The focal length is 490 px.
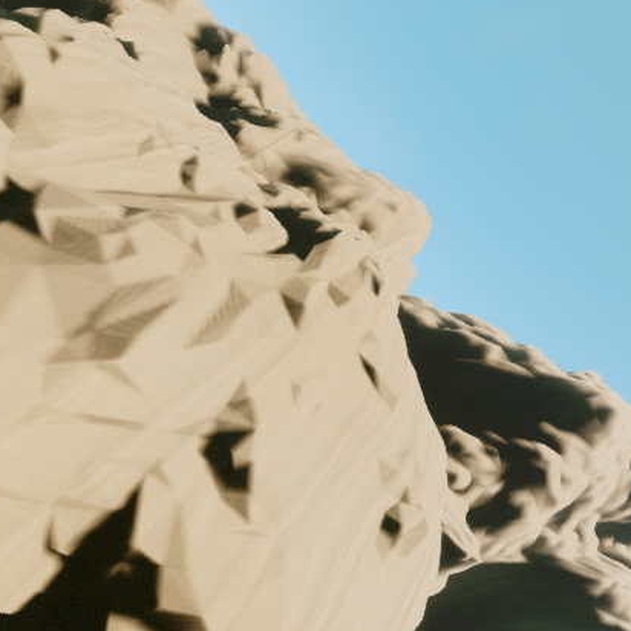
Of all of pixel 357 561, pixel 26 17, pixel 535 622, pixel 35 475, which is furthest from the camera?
pixel 535 622

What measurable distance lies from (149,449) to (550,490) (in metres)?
25.5

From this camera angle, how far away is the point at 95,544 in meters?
8.42

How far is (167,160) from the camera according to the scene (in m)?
13.7

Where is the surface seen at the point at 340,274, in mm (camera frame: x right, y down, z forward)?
(690, -1101, 13869)

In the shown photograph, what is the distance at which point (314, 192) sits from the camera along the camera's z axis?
21818 mm

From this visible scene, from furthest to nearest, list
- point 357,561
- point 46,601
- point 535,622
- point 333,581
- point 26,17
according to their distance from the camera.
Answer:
1. point 535,622
2. point 26,17
3. point 357,561
4. point 333,581
5. point 46,601

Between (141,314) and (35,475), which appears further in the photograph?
(141,314)

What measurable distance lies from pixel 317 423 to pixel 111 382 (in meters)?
4.95

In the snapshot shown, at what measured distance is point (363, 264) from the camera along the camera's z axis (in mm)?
15333

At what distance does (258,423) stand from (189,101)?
14717mm

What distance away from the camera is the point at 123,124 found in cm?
1286

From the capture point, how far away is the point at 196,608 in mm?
8347

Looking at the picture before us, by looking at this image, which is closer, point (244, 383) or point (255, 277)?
point (244, 383)

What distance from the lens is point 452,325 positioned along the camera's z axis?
33539mm

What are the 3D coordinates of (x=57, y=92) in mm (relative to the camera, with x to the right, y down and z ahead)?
(-5953, -5091, 11530)

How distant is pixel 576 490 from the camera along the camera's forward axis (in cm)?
2917

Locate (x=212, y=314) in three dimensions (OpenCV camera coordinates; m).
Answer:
(-1.98, 0.01, 9.32)

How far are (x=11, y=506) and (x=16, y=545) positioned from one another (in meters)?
0.82

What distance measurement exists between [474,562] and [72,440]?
60.4 ft

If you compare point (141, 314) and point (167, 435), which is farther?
point (167, 435)

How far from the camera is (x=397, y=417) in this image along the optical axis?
13.0 meters

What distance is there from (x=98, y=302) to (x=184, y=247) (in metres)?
2.68
